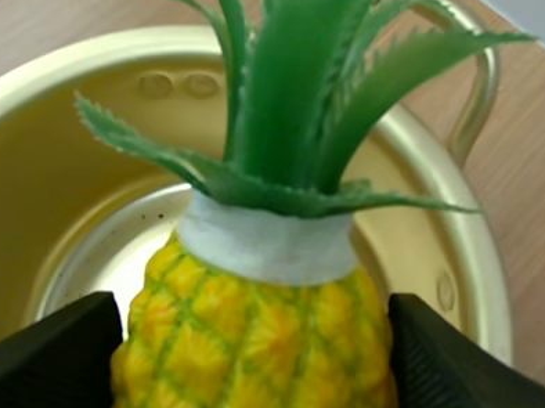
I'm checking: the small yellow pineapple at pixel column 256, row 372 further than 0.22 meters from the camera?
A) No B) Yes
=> A
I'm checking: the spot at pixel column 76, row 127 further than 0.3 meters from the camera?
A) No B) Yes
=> A
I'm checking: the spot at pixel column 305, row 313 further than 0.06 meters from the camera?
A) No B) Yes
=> B
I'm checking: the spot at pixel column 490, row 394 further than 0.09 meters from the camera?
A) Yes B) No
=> B
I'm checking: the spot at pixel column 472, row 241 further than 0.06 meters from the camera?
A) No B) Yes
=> B
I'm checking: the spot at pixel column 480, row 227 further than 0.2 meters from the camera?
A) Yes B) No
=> B
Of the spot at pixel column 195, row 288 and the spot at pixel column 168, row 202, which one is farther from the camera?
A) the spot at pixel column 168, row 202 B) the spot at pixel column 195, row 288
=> A
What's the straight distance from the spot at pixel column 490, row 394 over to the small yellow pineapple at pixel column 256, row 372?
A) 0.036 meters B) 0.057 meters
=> A
